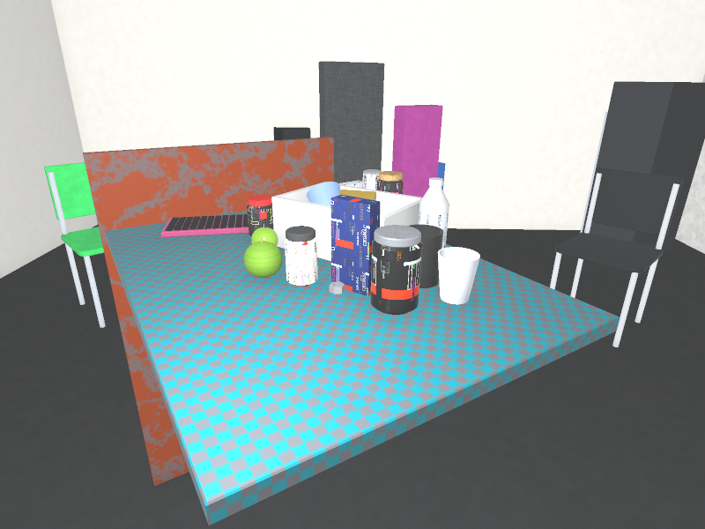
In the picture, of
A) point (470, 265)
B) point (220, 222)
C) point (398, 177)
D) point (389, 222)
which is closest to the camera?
point (470, 265)

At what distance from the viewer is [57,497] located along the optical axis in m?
1.516

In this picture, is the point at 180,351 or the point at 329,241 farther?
the point at 329,241

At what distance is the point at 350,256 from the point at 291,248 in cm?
11.1

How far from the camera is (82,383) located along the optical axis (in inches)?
82.03

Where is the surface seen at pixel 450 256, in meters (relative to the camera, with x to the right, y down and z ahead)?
(0.182, -0.015, 0.834)

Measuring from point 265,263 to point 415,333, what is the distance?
330 millimetres

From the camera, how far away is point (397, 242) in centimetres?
71.9

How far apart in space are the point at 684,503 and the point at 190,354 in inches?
68.38

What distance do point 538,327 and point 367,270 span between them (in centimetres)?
30.2

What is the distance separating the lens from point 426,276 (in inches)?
33.87

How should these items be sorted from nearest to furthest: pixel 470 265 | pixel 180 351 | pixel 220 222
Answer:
1. pixel 180 351
2. pixel 470 265
3. pixel 220 222

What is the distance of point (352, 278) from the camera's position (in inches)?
33.14

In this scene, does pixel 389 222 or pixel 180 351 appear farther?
pixel 389 222

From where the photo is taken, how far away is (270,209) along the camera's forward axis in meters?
1.100

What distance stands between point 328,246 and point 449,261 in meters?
0.309

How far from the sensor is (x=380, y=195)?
109.1cm

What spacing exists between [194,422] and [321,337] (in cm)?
23.4

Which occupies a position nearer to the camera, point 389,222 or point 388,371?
point 388,371

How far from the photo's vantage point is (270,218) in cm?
110.7

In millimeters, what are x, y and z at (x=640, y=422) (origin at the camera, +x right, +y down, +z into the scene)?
(1196, 658, 1874)

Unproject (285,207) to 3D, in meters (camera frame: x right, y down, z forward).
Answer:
(-0.153, -0.129, 1.024)

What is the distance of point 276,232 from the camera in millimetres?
1065
